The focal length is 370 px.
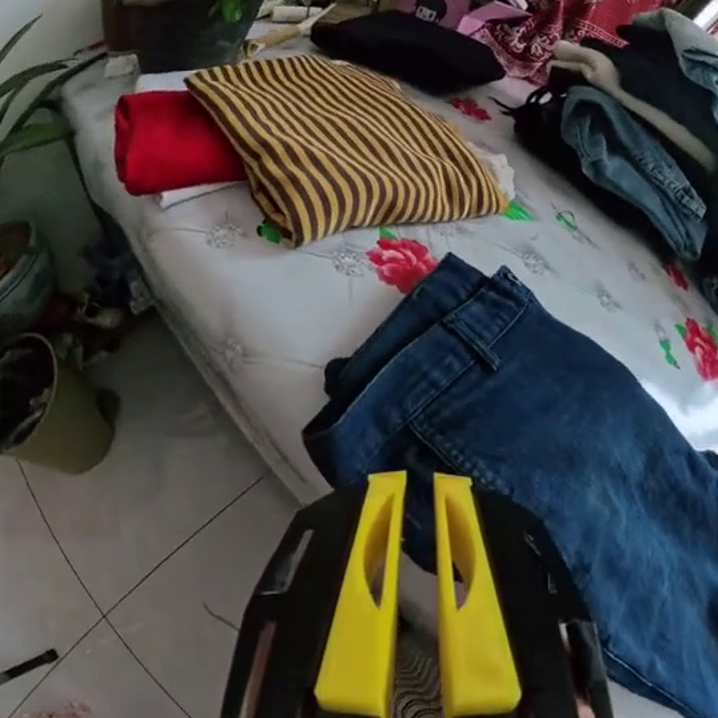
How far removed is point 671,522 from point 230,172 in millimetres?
680

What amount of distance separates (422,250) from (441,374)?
22.5cm

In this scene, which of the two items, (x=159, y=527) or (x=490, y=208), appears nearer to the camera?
(x=490, y=208)

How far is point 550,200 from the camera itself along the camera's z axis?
635 mm

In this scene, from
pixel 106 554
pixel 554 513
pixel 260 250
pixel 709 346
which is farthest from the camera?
pixel 106 554

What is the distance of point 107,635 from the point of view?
0.86m

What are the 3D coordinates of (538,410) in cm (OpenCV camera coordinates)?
(16.5, 4.1, 31.9)

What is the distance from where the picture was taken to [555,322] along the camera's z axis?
0.38m

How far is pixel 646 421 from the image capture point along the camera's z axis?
350 mm

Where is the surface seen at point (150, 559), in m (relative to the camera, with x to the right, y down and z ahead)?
(-0.733, 0.601, 1.043)

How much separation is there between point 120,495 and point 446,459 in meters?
1.30

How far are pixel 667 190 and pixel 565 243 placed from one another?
0.934 ft

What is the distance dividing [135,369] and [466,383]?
144.6 cm

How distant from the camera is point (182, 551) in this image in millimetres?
1080

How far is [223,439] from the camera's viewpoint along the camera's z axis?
4.318ft

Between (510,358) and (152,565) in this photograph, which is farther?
(152,565)

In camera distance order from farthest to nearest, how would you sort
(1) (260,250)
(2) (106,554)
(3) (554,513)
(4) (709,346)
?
1. (2) (106,554)
2. (4) (709,346)
3. (1) (260,250)
4. (3) (554,513)

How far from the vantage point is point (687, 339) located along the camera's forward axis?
0.57 m

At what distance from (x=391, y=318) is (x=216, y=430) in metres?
1.16

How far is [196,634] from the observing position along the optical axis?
943 mm

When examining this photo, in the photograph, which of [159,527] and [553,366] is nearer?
[553,366]

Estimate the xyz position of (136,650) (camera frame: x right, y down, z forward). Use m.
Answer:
(-0.789, 0.850, 0.864)

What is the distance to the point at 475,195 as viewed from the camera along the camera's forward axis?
0.50 meters
